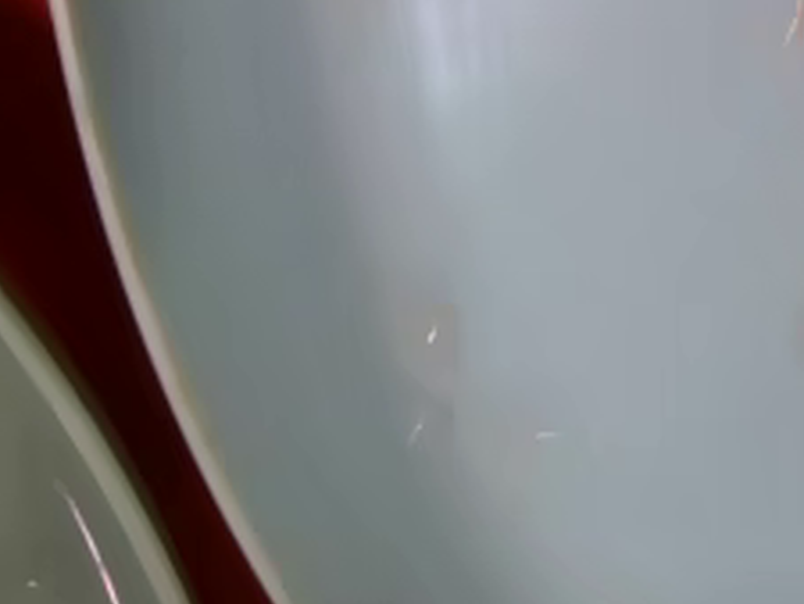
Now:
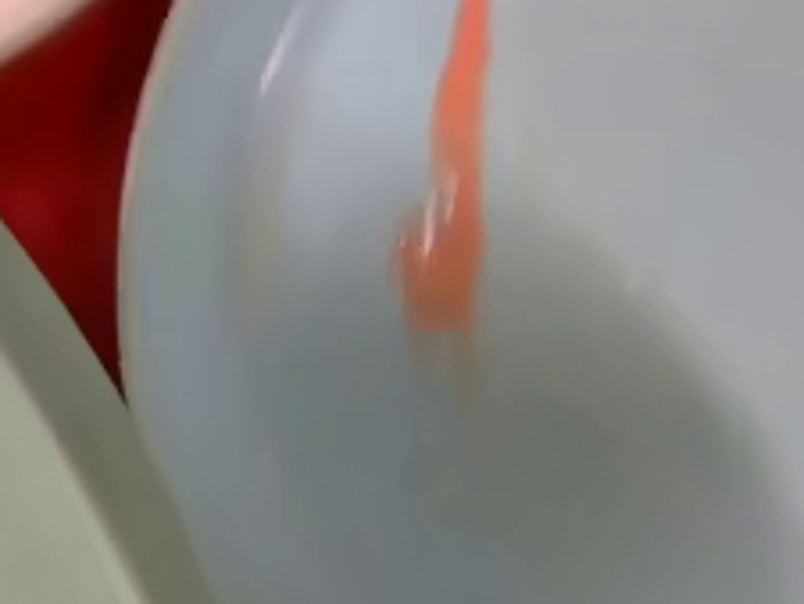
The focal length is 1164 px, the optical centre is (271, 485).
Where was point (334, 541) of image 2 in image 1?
[581, 501]
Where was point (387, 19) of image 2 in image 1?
out of view
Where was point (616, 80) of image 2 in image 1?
out of view
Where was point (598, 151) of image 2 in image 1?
out of view
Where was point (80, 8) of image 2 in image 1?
out of view
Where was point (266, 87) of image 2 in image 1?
out of view
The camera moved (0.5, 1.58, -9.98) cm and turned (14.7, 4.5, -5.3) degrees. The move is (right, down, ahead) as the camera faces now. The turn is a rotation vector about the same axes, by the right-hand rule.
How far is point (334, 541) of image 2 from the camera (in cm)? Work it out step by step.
In image 1: (581, 501)
Lens distortion: small
Without the rotation = (581, 501) rotated by (-14.7, -4.5, 5.3) degrees = (478, 830)
Disparity in y = 830 - 541 = 289 px
Pixels from centre = 830 - 485 = 345 px
Depth = (focal length · move down - pixels from centre · move ahead) / disparity = (1164 · 1.58 - 345 · (-9.98)) / 289 = (1839.12 - (-3443.1)) / 289 = 5282.22 / 289 = 18.3 cm
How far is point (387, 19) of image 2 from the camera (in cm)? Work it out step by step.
In image 1: out of view, so can't triangulate
Depth ≈ 17.4 cm
